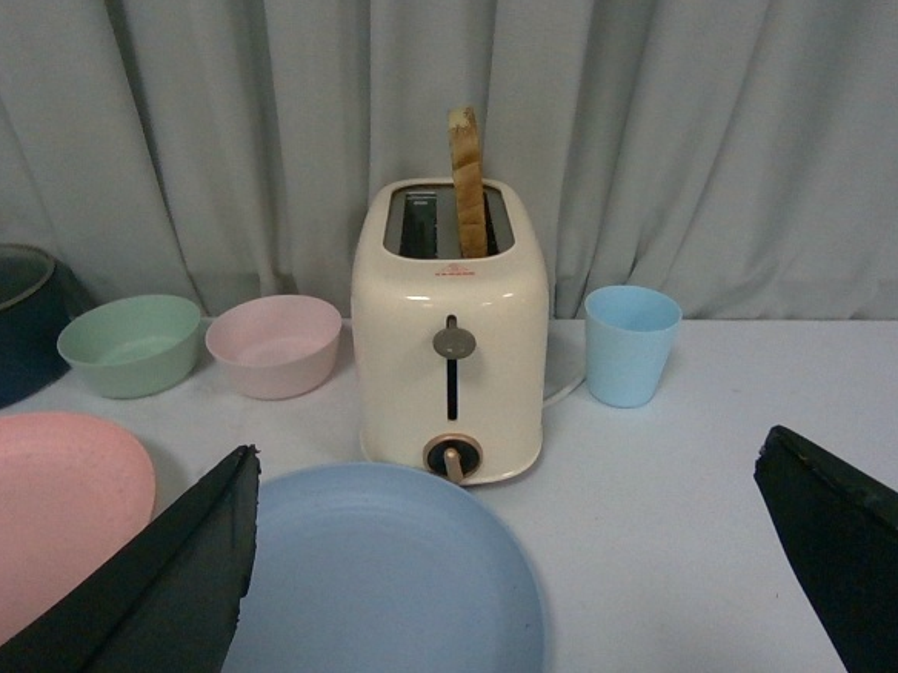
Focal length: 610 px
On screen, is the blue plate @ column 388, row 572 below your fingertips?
yes
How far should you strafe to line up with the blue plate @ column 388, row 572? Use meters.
0.037 metres to the left
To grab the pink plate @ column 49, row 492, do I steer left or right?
left
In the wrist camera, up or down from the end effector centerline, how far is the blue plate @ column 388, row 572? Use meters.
0.253 metres down
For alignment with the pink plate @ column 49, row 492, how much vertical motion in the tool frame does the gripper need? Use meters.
0.256 metres down
